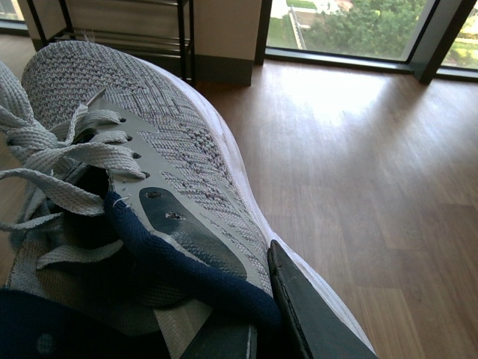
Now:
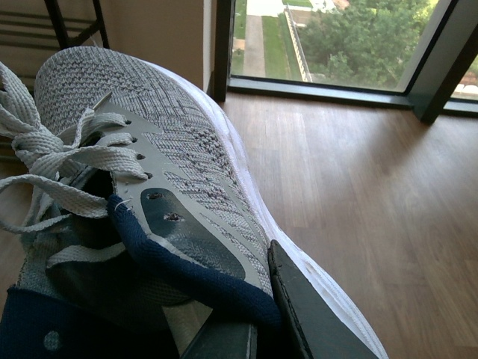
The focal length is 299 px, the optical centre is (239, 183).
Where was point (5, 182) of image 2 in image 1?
moved
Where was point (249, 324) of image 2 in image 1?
on the gripper
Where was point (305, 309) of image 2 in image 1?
on the gripper
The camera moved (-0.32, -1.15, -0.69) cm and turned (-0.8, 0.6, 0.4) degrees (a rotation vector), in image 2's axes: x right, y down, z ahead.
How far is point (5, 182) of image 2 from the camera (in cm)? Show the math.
In image 1: it moved, so can't triangulate
Estimated depth: about 10.5 cm
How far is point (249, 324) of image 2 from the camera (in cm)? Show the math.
In image 1: it moves with the camera, so can't triangulate
Estimated depth: about 6.2 cm
